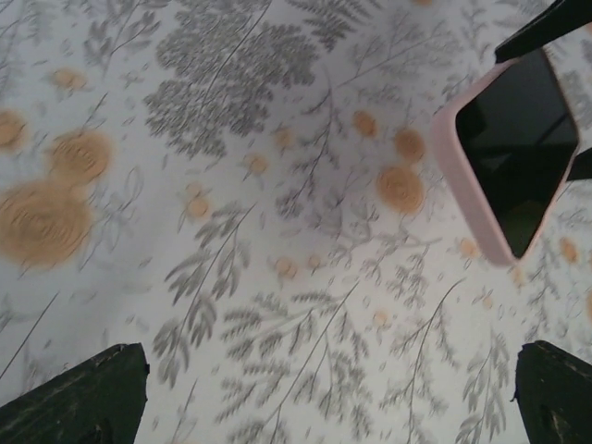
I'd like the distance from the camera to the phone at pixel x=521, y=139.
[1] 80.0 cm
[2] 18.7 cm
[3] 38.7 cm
[2] 18.7 cm
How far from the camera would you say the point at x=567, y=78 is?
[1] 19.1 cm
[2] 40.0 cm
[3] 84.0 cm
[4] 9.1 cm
[2] 40.0 cm
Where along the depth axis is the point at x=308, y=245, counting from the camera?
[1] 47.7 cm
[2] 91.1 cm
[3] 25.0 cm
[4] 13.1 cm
[3] 25.0 cm
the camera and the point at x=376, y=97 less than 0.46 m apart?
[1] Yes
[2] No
[1] Yes
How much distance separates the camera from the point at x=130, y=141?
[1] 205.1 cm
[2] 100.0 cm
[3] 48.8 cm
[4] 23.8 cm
[4] 23.8 cm
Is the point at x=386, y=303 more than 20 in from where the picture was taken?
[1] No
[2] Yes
[1] No
